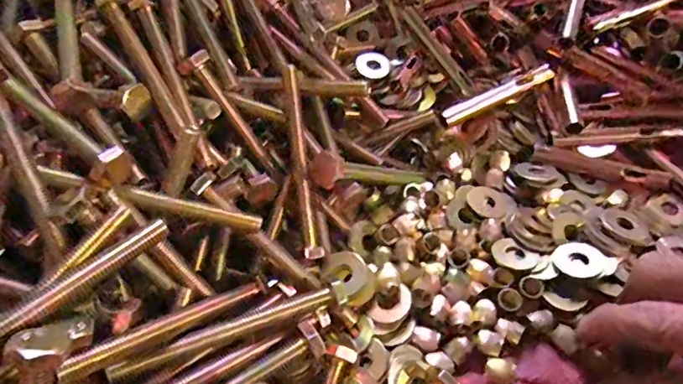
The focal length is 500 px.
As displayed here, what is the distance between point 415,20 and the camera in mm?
340

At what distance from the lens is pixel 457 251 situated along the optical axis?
11.24 inches

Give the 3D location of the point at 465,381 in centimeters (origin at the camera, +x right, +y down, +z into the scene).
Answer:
(6.2, 9.5, 25.1)

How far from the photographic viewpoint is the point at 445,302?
10.31 inches

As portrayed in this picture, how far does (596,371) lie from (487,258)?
0.248ft

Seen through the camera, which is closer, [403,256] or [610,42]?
[403,256]

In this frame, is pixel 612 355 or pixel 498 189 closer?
pixel 612 355

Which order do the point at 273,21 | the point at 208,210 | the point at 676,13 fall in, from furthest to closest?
the point at 676,13 → the point at 273,21 → the point at 208,210

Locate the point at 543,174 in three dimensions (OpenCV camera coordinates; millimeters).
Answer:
(125, -11, 313)

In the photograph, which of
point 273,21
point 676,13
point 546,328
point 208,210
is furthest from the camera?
point 676,13

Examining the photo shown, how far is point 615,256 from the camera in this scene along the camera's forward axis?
27.2 cm

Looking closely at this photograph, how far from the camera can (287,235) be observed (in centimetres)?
28.7

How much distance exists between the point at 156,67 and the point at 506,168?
215mm

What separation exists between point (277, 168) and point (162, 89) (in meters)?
0.075

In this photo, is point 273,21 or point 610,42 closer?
point 273,21

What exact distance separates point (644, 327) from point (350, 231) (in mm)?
154

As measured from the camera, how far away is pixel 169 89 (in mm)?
255

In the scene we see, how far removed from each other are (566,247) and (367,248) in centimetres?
11.1

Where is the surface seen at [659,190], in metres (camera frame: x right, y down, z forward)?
(0.199, -0.001, 0.315)

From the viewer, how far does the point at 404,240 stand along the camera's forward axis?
284 millimetres

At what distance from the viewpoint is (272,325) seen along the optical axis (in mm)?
228

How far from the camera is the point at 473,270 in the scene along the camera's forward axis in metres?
0.281

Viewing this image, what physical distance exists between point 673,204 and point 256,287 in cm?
25.8
